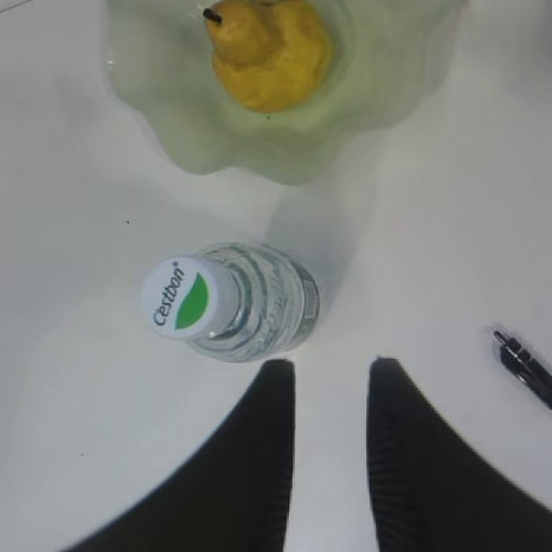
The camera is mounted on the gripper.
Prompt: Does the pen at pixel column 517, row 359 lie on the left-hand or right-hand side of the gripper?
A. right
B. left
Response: A

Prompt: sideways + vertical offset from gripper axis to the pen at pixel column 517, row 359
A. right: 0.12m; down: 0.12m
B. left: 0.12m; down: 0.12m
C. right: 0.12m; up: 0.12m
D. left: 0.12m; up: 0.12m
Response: A

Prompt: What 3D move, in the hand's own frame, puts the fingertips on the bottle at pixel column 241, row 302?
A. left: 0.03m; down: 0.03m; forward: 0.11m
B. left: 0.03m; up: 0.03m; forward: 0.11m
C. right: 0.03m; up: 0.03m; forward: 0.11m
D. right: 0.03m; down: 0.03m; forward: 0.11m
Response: A

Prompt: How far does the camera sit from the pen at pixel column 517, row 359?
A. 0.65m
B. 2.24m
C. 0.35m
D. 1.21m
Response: C

